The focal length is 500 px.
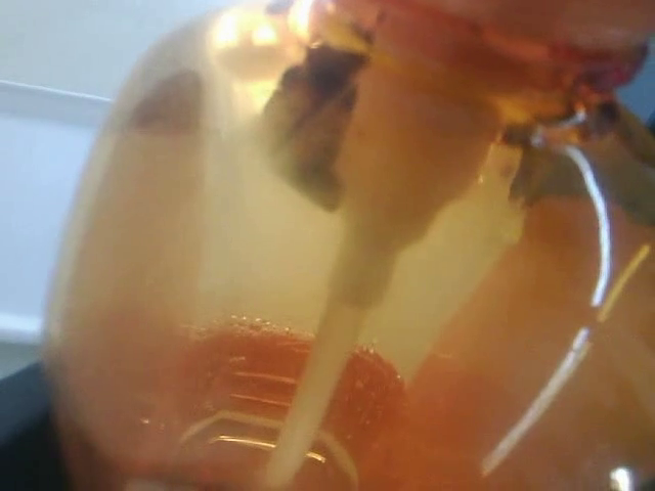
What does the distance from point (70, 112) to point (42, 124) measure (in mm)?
21

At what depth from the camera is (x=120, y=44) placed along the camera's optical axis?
0.43m

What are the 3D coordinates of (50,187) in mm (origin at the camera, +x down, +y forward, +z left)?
(-21, 301, 163)

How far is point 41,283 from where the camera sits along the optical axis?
25.6 centimetres

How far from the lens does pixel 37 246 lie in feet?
0.89

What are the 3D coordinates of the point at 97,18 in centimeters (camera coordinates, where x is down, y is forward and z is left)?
(-18.2, 45.3, 20.3)

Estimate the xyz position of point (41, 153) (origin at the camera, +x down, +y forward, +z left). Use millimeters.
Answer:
(-43, 319, 179)

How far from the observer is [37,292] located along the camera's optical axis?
25.2 centimetres

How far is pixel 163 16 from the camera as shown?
48.0 centimetres

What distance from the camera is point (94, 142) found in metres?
0.34

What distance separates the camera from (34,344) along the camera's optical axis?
23.1 centimetres

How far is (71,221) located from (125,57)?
0.621 ft

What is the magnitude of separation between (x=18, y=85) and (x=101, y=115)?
0.07 metres

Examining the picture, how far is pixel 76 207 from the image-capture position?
295 millimetres

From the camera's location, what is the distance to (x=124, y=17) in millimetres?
464
